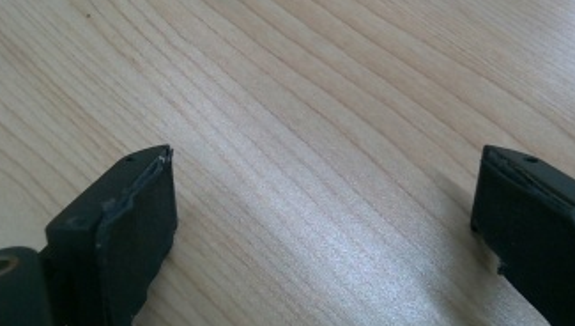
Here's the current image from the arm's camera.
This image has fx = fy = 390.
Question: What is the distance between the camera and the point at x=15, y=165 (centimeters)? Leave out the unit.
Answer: 11.2

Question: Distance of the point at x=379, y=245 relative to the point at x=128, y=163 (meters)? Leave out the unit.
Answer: 0.064

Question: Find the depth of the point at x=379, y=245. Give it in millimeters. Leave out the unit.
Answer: 101

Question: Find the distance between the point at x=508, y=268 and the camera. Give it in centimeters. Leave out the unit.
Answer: 7.6

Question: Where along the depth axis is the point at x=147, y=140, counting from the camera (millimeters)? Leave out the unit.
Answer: 115

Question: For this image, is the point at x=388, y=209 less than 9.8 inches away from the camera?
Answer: Yes.

